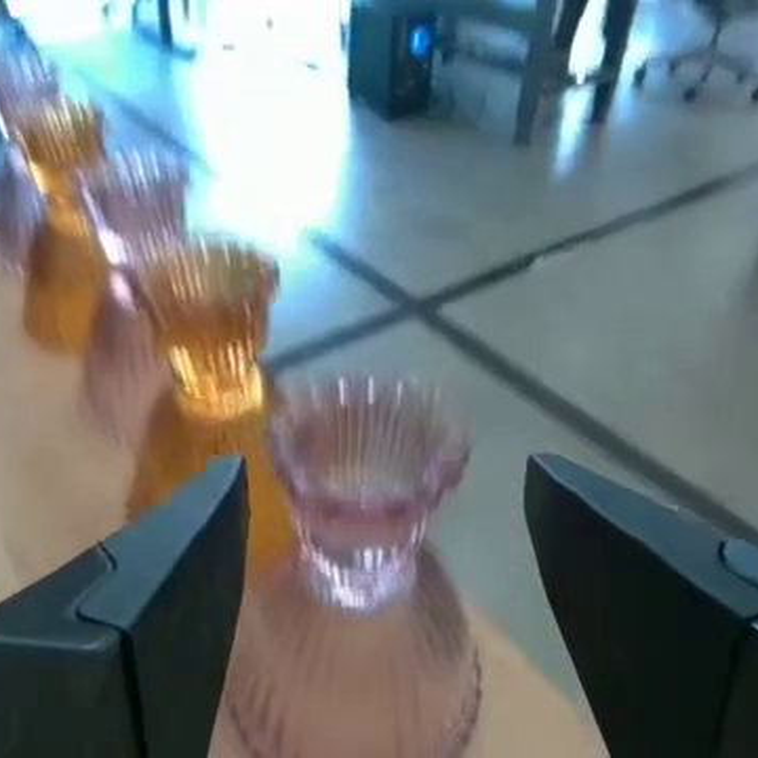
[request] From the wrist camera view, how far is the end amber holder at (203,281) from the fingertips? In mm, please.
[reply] Estimated at 90 millimeters.
